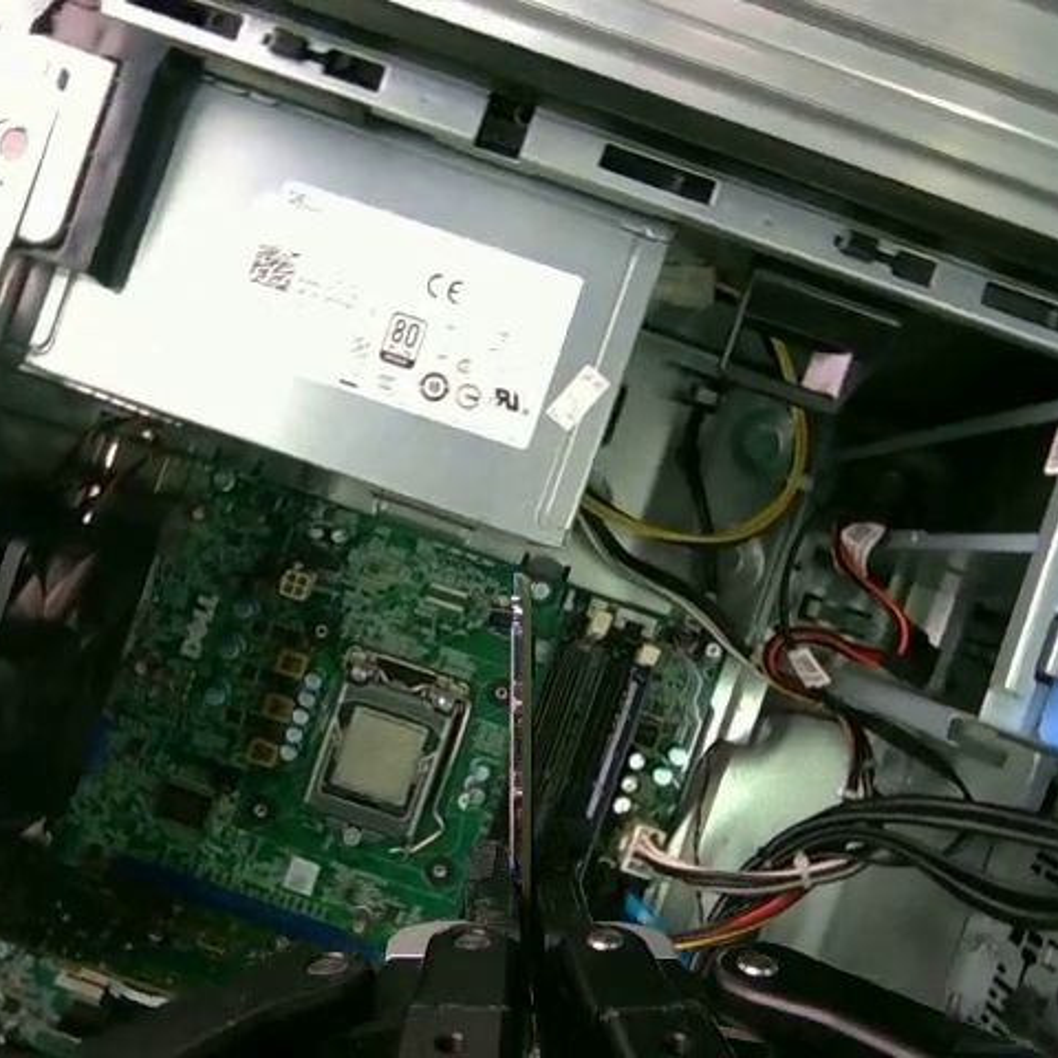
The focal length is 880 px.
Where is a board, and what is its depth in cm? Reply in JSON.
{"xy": [300, 618], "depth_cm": 34.5}
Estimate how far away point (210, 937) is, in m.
0.310
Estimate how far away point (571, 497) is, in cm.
20.4
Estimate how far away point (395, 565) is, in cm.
34.5
